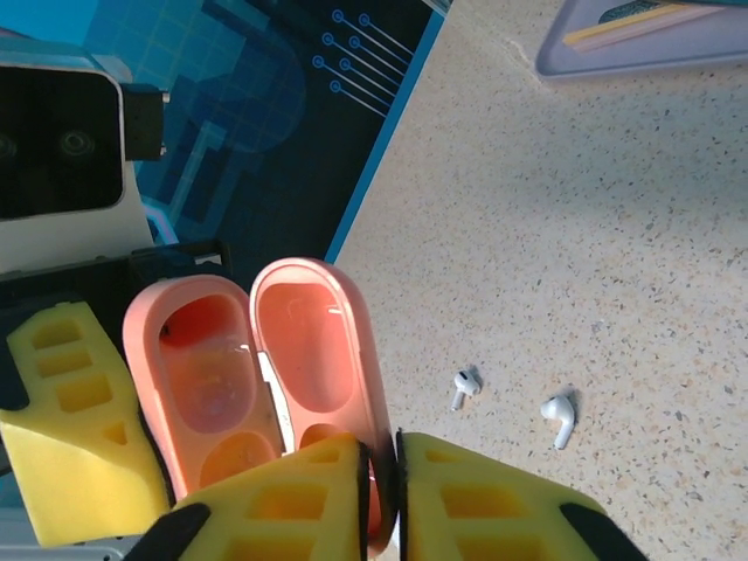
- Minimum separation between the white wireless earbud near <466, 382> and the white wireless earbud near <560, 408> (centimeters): 7.1 centimetres
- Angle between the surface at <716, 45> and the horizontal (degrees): 3°
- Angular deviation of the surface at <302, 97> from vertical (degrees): 1°
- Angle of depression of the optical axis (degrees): 27°
